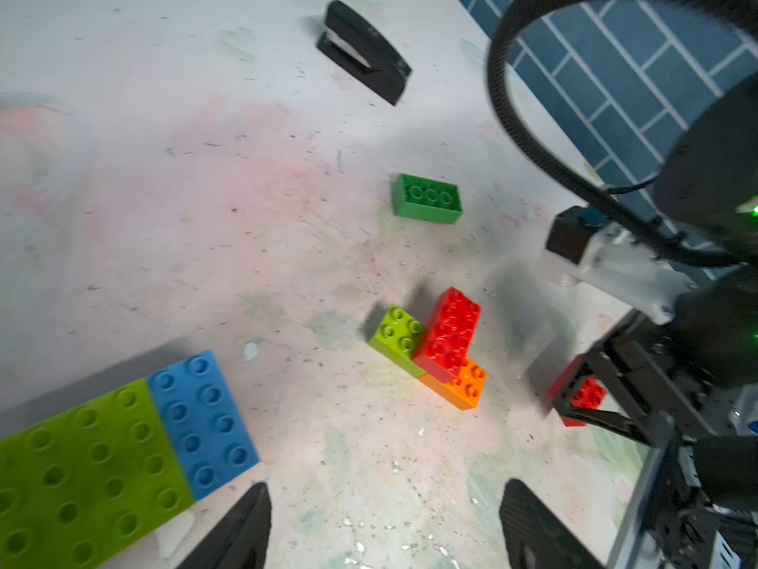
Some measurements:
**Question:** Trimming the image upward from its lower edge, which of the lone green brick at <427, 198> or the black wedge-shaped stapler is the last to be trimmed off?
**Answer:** The black wedge-shaped stapler

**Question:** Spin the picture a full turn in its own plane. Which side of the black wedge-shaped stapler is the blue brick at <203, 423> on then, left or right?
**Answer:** Left

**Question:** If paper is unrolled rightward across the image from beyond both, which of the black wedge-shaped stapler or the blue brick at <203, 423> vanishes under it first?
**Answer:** The blue brick

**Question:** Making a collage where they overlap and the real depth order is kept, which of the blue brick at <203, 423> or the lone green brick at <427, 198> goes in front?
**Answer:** The blue brick

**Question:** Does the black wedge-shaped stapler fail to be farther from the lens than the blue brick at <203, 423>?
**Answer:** No

